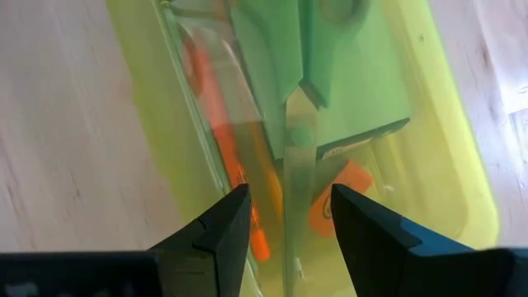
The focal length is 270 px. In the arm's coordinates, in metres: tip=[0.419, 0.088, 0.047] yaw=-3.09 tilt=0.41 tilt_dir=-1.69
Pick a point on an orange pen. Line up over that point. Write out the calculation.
Orange pen: pixel (211, 99)
Going straight down, the gripper lands at: (277, 183)
Gap right in the image ≈ -0.041 m
Gap up in the image ≈ 0.051 m
Image right, in the arm's axes = (cos(yaw), sin(yaw)) = (cos(-3.09), sin(-3.09)) = (-0.999, -0.052)
Image up, in the arm's axes = (-sin(yaw), cos(yaw)) = (0.052, -0.999)
Move = gap right × image right + gap up × image up = -0.041 × (-0.999, -0.052) + 0.051 × (0.052, -0.999) = (0.044, -0.049) m
New position = tip + move = (0.419, 0.088) + (0.044, -0.049) = (0.463, 0.039) m
Length of the move = √(0.044² + (-0.049)²) = 0.066 m
Lined up before moving (within 0.02 m)? 0.066 ≥ 0.02, so no
